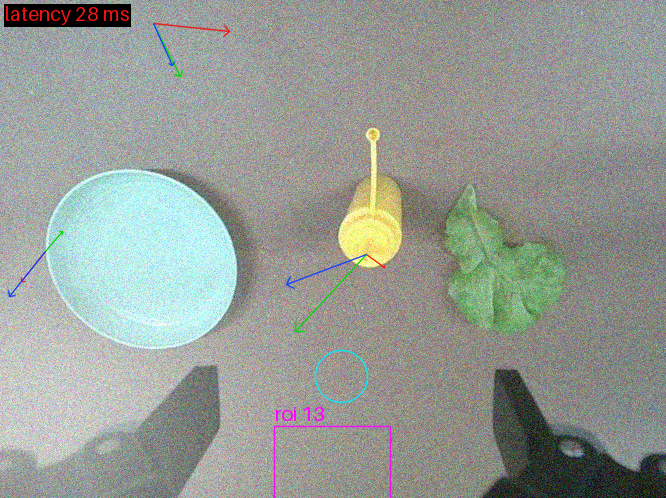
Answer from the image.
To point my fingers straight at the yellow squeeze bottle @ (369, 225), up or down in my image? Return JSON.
{"answer": "up"}
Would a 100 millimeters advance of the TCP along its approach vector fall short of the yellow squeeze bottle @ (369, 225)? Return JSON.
{"answer": true}
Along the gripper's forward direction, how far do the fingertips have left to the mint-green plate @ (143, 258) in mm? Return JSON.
{"answer_mm": 339}
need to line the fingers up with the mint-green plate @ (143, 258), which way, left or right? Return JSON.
{"answer": "left"}
